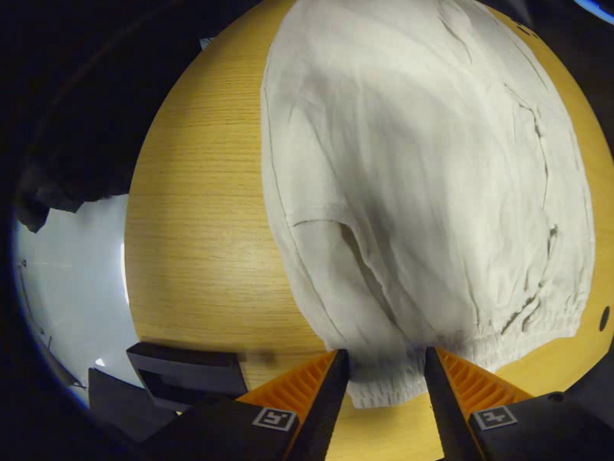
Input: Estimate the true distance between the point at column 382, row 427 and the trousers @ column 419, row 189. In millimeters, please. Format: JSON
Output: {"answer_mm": 206}
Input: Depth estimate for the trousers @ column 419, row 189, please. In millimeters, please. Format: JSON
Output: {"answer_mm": 133}
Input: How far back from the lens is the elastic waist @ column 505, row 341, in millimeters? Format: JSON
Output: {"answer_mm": 130}
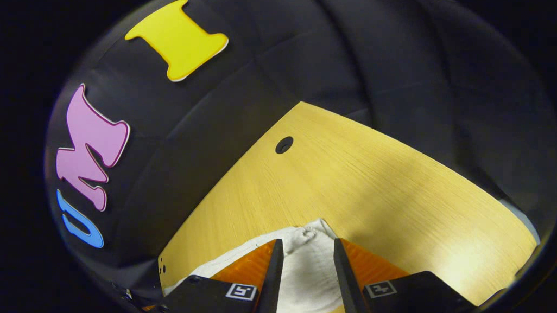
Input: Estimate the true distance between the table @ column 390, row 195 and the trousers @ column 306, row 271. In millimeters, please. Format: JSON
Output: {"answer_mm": 149}
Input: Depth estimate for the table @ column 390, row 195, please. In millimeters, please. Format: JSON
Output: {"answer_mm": 175}
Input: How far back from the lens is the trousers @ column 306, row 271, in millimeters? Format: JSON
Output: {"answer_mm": 163}
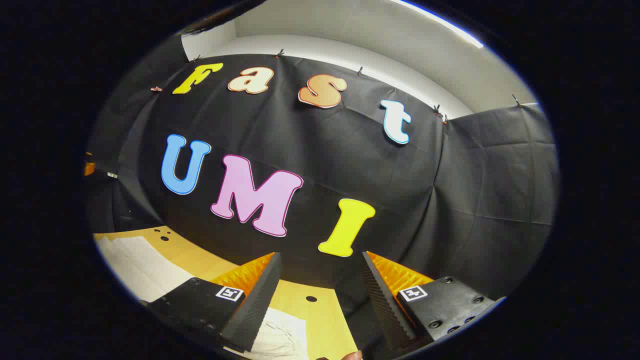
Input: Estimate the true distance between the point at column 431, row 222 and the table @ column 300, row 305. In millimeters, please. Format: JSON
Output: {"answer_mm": 795}
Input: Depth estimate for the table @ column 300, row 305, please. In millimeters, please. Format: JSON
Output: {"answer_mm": 505}
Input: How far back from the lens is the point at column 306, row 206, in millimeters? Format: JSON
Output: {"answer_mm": 626}
